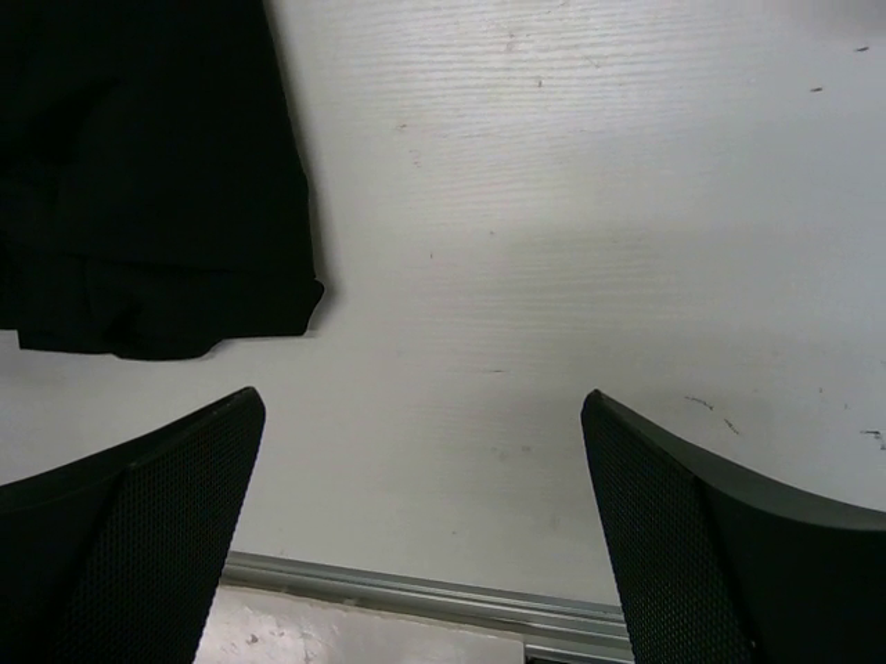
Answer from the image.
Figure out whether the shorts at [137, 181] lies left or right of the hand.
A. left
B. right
A
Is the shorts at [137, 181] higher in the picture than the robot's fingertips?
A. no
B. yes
B
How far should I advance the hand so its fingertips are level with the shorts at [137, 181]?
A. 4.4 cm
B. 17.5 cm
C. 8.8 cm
B
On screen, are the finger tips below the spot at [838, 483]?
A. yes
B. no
B
